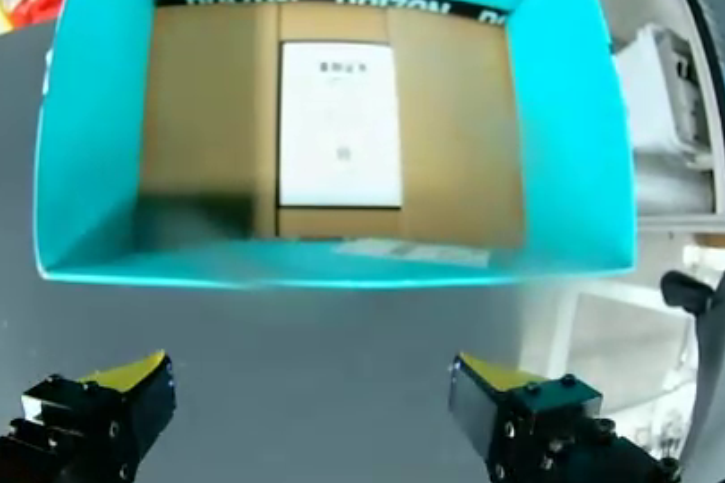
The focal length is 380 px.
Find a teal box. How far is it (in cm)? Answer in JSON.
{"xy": [85, 127], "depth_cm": 24.0}
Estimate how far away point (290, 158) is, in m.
0.345
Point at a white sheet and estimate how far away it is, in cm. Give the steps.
Position in the image: (337, 126)
Endpoints: (279, 123), (397, 125)
Size in the image = sqrt((397 - 279)^2 + (125 - 123)^2) = 118 px
Real size ≈ 11.1 cm
Depth = focal length * real size / size in the image = 380 * 11.1 / 118 = 35.7 cm
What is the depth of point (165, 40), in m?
0.340
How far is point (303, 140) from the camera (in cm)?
34.5
